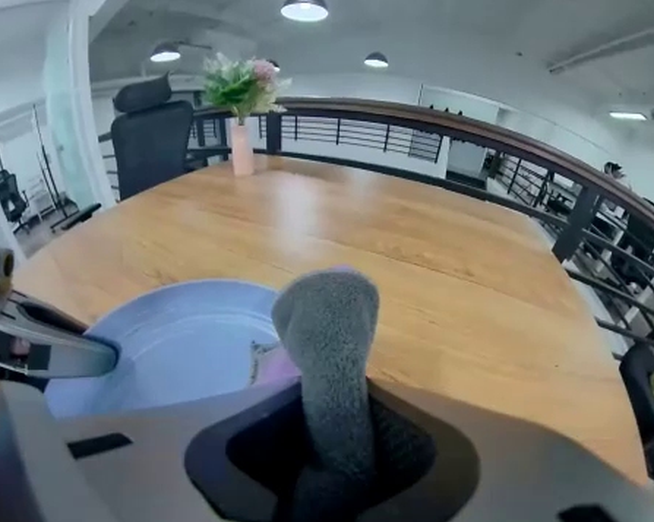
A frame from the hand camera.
far object point [489, 111] vs point [465, 225]: Point [489, 111]
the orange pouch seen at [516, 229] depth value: Not in view
plate position in the image: [168, 339]
